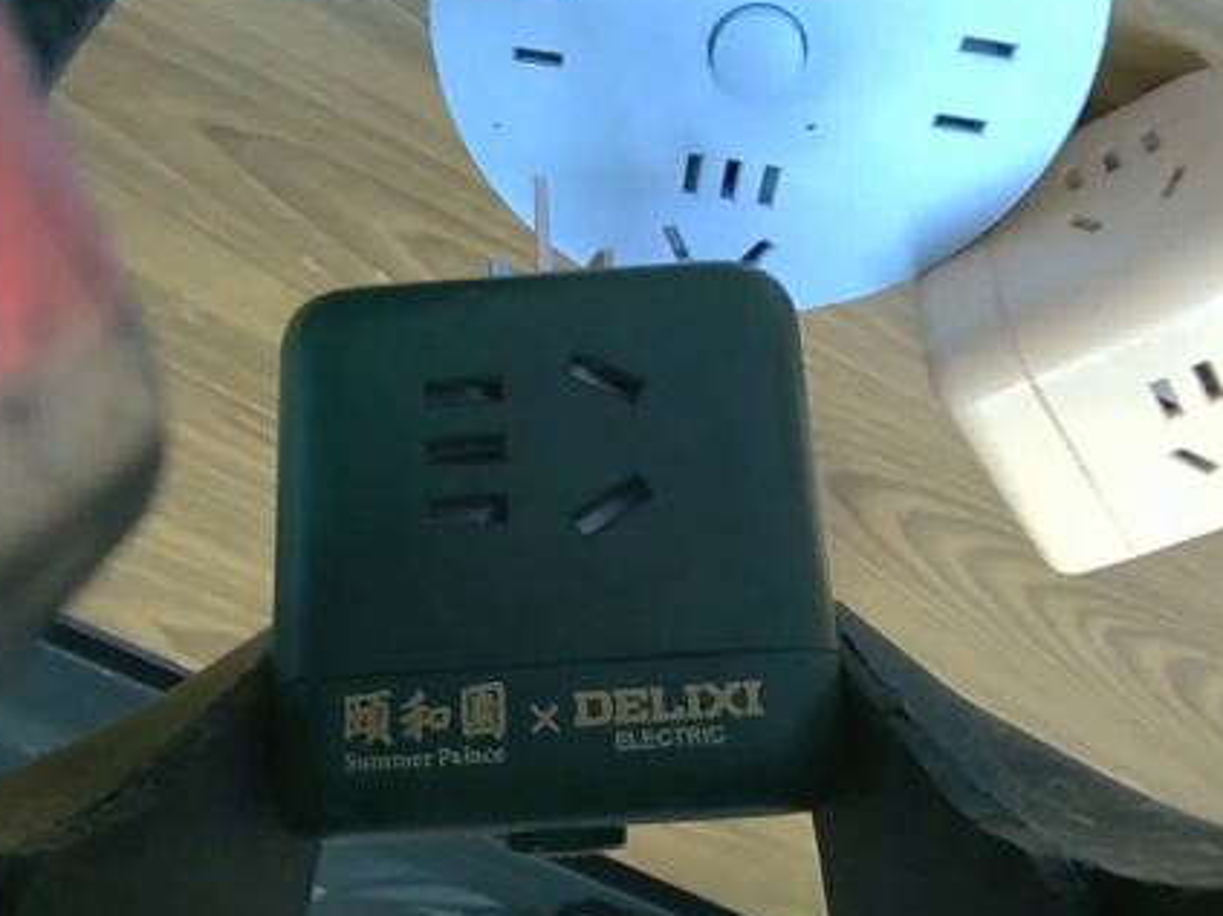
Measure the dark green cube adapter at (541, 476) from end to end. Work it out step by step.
Real size ≈ 5.5 cm
Endpoints: (528, 279), (566, 824)
Size in pixels = √((566 − 528)² + (824 − 279)²) = 546 px
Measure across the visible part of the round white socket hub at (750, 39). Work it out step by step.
Real size ≈ 9.9 cm
Endpoints: (435, 39), (1103, 39)
Size in pixels = 1103 − 435 = 668 px
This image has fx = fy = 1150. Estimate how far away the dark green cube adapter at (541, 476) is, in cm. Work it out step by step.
Depth = focal length × real size / size in pixels = 1150 × 5.5 / 546 = 11.6 cm
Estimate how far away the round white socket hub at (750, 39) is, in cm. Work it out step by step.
Depth = focal length × real size / size in pixels = 1150 × 9.9 / 668 = 17.0 cm
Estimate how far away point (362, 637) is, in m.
0.111
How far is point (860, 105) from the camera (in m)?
0.175
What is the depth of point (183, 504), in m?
0.304
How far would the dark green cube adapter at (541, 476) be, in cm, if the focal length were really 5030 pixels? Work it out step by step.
Depth = focal length × real size / size in pixels = 5030 × 5.5 / 546 = 50.7 cm
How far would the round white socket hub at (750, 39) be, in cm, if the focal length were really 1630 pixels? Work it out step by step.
Depth = focal length × real size / size in pixels = 1630 × 9.9 / 668 = 24.2 cm
